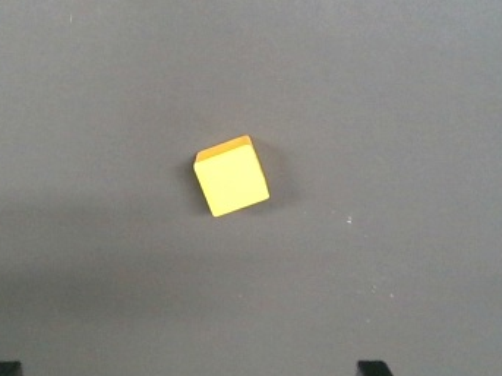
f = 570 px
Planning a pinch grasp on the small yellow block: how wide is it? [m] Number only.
0.051
